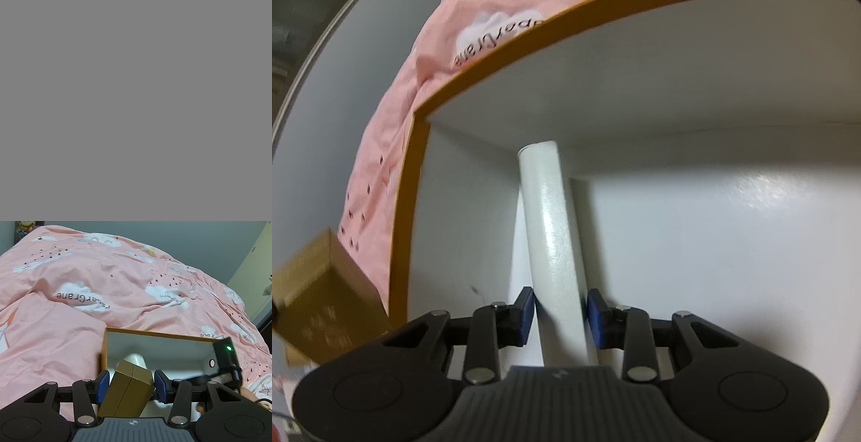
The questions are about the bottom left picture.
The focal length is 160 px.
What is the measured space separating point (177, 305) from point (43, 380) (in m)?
0.57

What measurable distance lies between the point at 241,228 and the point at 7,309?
2.78 m

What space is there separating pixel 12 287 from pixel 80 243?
0.50 meters

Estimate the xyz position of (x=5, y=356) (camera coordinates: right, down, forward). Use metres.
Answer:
(-0.252, 0.047, 0.225)

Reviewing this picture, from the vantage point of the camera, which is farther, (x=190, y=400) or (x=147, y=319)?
(x=147, y=319)

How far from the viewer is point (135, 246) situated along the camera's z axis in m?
1.01

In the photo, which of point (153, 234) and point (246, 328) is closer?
point (246, 328)

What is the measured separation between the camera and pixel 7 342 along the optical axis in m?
0.26

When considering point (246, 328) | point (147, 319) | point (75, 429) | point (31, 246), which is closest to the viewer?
point (75, 429)

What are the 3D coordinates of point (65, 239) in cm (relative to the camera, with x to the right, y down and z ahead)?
(-40.2, -53.0, 73.5)

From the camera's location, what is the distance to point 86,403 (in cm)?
7.1

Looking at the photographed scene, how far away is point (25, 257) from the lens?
0.52 m

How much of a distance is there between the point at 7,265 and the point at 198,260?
2.34 metres

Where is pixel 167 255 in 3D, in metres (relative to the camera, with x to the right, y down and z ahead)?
(0.243, -0.582, 1.104)

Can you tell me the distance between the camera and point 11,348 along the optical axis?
239mm

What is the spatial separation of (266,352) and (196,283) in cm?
64.0

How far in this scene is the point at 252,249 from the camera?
6.052ft

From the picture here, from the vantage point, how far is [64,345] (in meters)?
0.29

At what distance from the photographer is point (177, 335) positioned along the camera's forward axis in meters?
0.33

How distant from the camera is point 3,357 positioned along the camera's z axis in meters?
0.22

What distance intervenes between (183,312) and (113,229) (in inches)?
64.27

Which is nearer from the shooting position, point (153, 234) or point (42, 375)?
point (42, 375)

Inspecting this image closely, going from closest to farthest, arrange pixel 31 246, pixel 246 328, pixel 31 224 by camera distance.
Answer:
pixel 31 246 → pixel 246 328 → pixel 31 224
